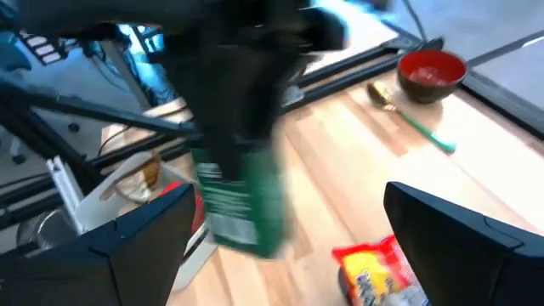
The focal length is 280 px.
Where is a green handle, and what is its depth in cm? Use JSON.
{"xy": [448, 147], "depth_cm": 45.8}
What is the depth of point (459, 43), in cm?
204.8
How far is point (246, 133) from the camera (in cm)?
13.9
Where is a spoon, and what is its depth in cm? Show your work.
Position in the image: (376, 89)
Edges: (367, 85), (447, 152)
Size in pixels = √((447 − 367)² + (152 − 85)²) = 104 px
Actual size ≈ 19.3 cm
Distance from the camera = focal length × actual size ÷ size in pixels = 280 × 19.3 ÷ 104 = 52.0 cm
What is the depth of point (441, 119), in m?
0.502
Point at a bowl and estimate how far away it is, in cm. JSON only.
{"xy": [431, 69], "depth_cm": 53.1}
